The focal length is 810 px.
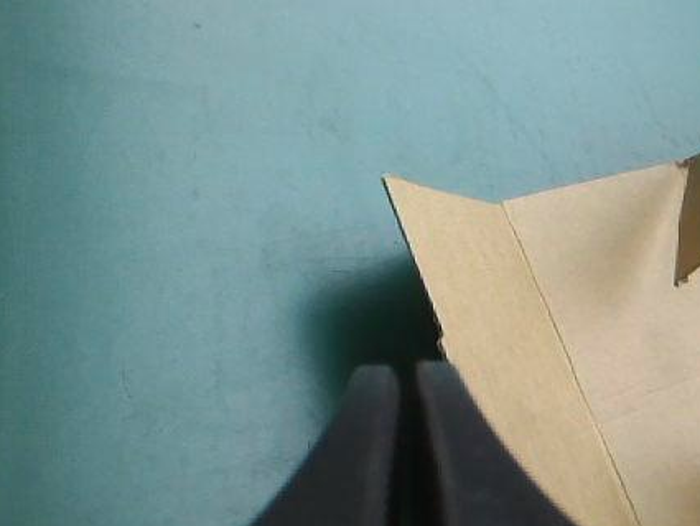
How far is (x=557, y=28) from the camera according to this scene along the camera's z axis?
17.27 inches

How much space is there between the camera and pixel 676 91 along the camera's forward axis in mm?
447

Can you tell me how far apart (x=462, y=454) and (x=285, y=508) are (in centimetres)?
2.0

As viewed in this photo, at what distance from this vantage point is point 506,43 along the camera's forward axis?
0.42 m

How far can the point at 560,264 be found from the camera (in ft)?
1.16

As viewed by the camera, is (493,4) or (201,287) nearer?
(201,287)

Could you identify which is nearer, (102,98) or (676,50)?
(102,98)

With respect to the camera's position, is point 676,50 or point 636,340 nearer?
point 636,340

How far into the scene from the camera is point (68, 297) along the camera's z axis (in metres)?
0.30

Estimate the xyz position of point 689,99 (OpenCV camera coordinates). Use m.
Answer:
(0.192, -0.092, 0.448)

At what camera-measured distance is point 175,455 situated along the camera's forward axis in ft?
0.94

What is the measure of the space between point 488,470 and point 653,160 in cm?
37.0

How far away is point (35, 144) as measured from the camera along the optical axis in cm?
31.8

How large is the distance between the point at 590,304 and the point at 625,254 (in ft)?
0.11

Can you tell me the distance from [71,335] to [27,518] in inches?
2.36

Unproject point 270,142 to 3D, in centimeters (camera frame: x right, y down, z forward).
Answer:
(-3.4, -5.2, 35.1)

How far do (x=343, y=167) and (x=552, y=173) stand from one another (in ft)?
0.36

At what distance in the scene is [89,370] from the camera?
0.954 feet

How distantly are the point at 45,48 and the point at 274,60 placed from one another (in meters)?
0.10

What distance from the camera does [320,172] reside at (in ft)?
1.16

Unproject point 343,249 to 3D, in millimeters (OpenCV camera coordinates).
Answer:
(-3, -6, 340)
